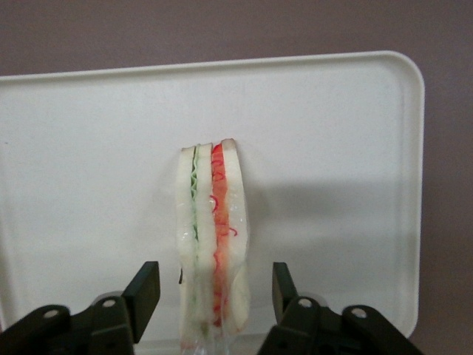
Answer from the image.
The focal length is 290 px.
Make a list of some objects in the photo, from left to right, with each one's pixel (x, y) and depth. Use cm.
wrapped sandwich: [212, 236], 18.2 cm
white tray: [329, 146], 24.6 cm

